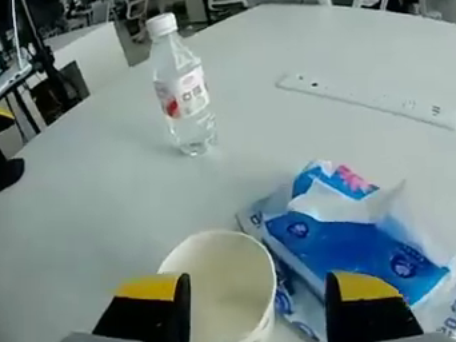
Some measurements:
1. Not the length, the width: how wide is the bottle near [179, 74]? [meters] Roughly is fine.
0.06 meters
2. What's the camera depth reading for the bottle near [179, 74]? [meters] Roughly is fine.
0.30 meters
